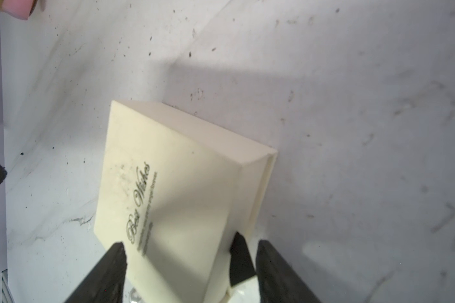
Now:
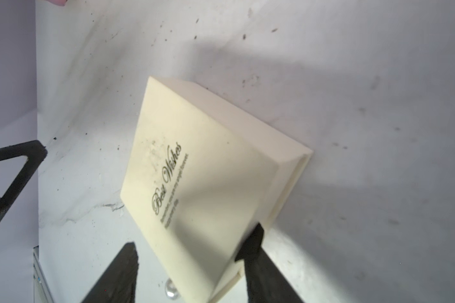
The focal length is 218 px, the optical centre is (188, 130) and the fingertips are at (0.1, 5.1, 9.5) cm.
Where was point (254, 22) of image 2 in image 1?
[197, 41]
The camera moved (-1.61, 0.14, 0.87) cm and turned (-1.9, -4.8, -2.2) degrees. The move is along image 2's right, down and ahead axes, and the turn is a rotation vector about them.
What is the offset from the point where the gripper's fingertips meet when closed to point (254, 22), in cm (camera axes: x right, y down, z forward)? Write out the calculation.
In image 1: (197, 41)
Lens distortion: small
Corrected for the turn = (197, 41) rotated by (1.9, 4.8, 2.2) degrees = (219, 32)
Shift in x = 219 - 254 = -35 px
Pixels from centre = 219 - 188 = 31 px
Depth = (focal length * move right - pixels from centre * move ahead) / shift = (218 * (-1.61) - 31 * 0.87) / (-35) = (-350.98 - 26.97) / (-35) = -377.95 / (-35) = 10.8 cm
Right of the camera ~ 3.3 cm
Down from the camera ~ -5.0 cm
From the fingertips = (right, down, depth) - fingertips = (3.3, -5.0, 10.8) - (0.1, 5.1, 9.5) = (3.2, -10.1, 1.3) cm
Between the fingers? no
